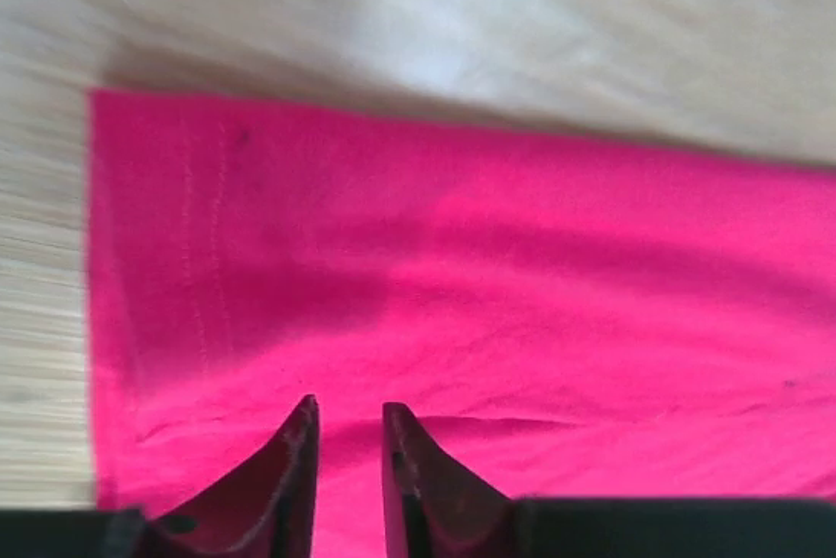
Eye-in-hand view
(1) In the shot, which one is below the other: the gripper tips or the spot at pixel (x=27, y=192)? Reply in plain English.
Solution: In the shot, the gripper tips are below the spot at pixel (x=27, y=192).
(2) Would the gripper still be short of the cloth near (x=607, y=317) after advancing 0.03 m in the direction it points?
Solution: yes
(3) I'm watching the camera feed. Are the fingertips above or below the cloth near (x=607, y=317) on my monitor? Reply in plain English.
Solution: In the frame, the fingertips are below the cloth near (x=607, y=317).
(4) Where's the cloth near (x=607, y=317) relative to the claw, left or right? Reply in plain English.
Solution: The side of the gripper that the cloth near (x=607, y=317) is on is the right.
